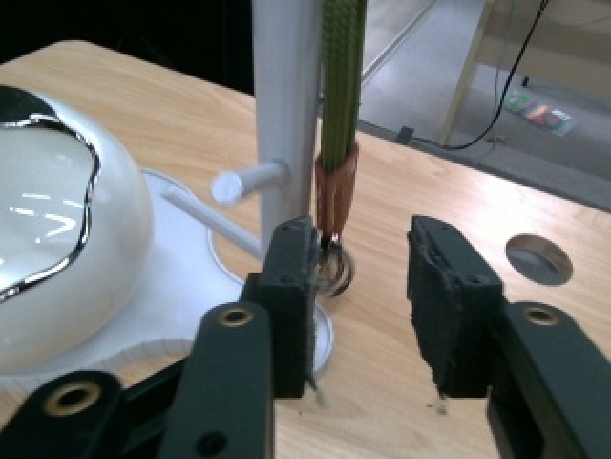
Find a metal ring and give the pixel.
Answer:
[346,272]

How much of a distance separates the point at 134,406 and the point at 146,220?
16.2cm

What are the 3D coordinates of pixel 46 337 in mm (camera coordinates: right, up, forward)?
(-108, -45, 180)

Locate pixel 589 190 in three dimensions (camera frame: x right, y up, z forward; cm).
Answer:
(101.2, 14.0, 141.7)

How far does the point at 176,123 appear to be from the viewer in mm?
397

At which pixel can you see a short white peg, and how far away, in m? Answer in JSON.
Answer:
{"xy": [245, 180], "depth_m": 0.095}

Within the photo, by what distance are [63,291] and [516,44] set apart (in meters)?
1.36

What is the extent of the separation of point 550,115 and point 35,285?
205.6cm

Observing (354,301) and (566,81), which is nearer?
(354,301)

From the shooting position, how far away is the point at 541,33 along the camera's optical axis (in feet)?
3.72

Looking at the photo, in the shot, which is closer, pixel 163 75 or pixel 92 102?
pixel 92 102

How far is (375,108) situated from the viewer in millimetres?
1714

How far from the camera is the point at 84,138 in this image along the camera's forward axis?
19.2 centimetres

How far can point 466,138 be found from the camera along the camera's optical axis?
5.139 feet

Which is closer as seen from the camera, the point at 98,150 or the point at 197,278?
the point at 98,150

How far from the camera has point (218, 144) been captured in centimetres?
37.8

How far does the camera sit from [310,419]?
0.708 feet

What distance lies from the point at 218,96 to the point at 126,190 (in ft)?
0.87

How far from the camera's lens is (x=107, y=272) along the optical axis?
188mm
